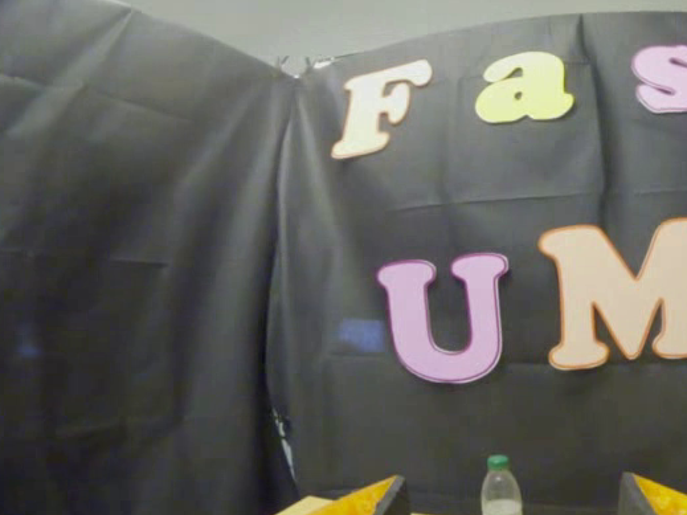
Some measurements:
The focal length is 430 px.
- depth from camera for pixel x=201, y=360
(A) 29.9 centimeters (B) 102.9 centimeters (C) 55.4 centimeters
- (B)
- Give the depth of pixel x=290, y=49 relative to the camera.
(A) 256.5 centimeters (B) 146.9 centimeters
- (B)
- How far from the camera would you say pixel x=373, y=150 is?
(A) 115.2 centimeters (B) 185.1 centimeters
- (A)
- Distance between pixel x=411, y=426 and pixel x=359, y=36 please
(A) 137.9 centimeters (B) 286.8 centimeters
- (A)
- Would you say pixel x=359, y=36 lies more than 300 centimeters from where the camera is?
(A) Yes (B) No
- (B)
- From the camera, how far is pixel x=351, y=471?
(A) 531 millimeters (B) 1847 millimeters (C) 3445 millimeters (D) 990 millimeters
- (D)
